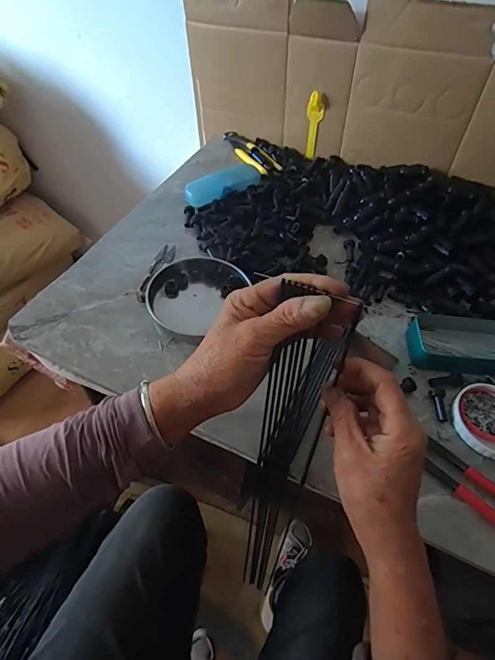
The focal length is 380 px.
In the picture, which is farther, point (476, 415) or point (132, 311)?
point (132, 311)

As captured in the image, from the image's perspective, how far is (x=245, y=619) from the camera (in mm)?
950

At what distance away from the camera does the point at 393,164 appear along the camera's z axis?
730 millimetres

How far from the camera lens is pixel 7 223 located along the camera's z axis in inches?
45.35

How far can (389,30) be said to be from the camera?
592 millimetres

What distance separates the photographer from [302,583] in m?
0.558

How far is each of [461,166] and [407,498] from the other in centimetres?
65.8

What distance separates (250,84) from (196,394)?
0.718m

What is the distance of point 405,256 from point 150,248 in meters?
0.396

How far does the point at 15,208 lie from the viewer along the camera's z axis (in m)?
1.195

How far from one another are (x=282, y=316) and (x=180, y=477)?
98.6 cm

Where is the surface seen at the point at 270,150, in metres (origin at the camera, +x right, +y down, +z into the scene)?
(0.047, -0.372, 0.791)

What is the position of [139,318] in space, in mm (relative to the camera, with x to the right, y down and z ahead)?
(-146, -16, 517)

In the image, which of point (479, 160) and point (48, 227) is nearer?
point (479, 160)

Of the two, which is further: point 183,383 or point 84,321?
point 84,321

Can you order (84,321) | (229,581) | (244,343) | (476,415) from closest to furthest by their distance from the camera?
(244,343) → (476,415) → (84,321) → (229,581)

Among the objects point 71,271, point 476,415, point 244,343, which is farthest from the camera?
point 71,271

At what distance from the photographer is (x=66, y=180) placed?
142.1 cm

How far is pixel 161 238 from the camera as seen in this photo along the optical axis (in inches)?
24.20

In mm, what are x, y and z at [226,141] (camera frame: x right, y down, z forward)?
(-45, -410, 827)

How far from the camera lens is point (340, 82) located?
2.236 feet

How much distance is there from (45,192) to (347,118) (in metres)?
1.141

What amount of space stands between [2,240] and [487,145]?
122.3cm
